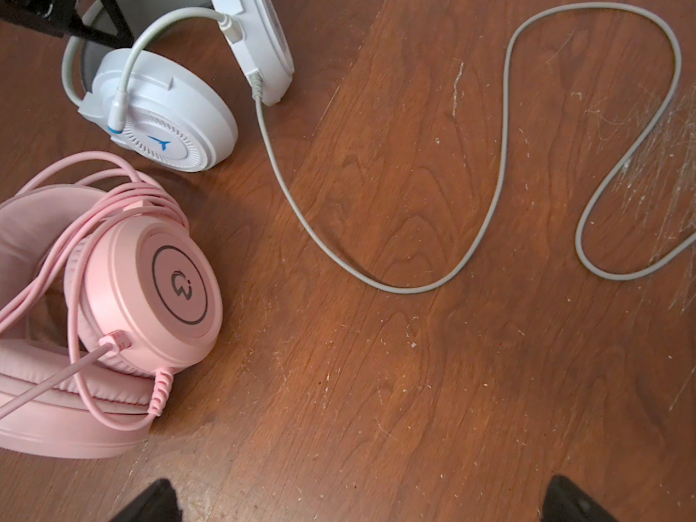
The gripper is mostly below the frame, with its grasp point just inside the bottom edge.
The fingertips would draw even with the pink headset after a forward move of 2.7 in.
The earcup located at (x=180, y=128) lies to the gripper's left.
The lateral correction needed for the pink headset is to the left.
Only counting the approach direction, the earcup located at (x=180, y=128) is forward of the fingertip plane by 8.8 in.
